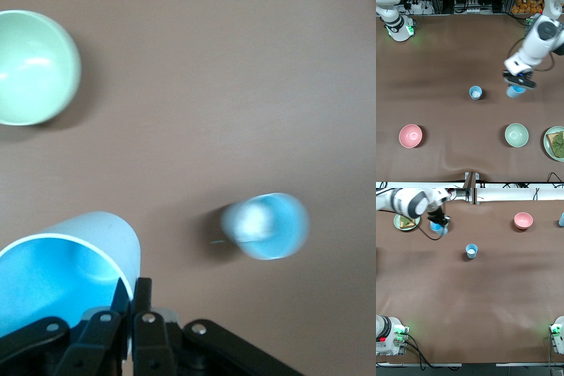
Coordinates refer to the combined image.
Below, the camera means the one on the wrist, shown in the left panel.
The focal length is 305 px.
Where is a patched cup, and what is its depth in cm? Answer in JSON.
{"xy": [265, 226], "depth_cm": 41.2}
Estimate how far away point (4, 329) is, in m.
0.154
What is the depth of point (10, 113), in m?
0.384
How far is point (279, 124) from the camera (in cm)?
44.2
